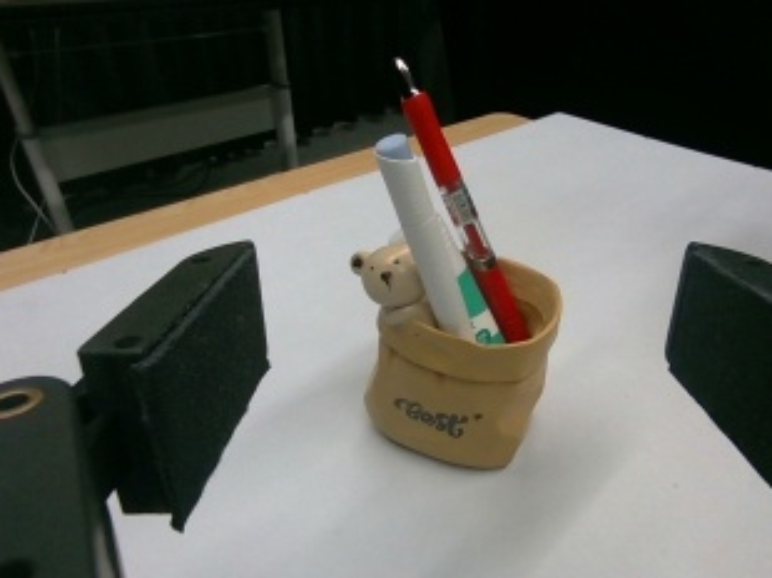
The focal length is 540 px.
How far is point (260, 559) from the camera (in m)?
0.212
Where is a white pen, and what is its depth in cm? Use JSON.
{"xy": [461, 317], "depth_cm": 21.3}
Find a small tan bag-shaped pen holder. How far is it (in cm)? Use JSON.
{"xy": [456, 389], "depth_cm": 21.8}
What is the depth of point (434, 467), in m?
0.250
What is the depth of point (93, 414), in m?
0.066
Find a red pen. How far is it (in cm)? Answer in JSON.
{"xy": [419, 110], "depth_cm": 22.4}
